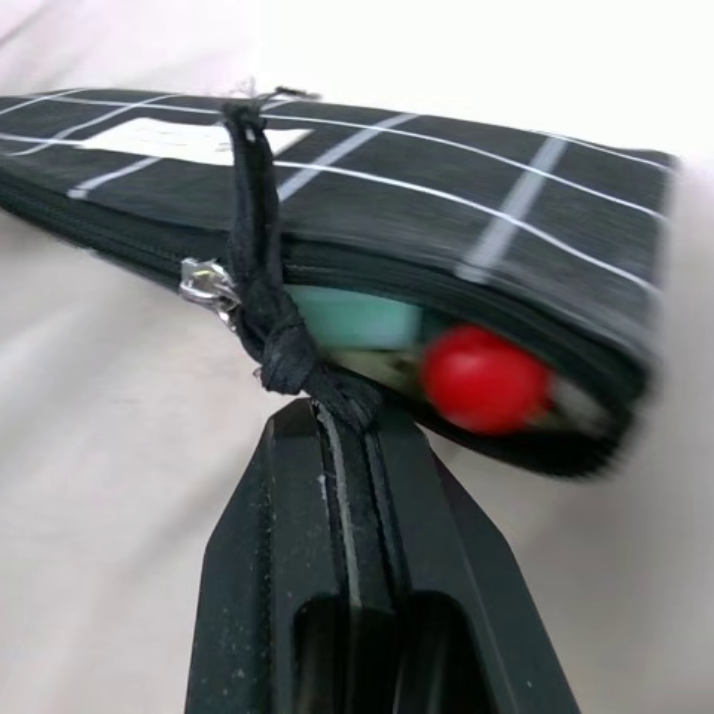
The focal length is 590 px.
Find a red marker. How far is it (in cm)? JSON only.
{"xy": [482, 383], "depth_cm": 8.0}
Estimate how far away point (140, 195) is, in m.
0.11
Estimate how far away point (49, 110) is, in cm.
18.4
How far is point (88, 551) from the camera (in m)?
0.17
